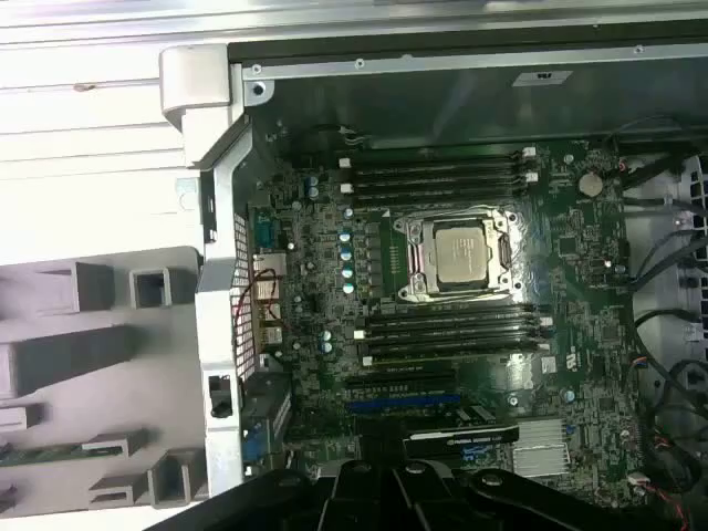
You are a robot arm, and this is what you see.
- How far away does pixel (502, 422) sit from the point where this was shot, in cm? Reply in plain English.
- The camera is separated from pixel (502, 422) by 29.3cm.
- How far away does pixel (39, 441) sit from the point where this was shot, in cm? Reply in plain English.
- The camera is separated from pixel (39, 441) by 35.6cm.
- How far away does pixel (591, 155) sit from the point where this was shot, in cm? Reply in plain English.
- The camera is separated from pixel (591, 155) by 36.4cm.
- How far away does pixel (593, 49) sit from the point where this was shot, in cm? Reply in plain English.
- The camera is separated from pixel (593, 49) by 22.3cm.
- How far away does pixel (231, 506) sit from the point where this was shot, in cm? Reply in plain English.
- The camera is separated from pixel (231, 506) by 9.6cm.
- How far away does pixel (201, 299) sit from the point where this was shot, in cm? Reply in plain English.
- The camera is separated from pixel (201, 299) by 20.3cm.
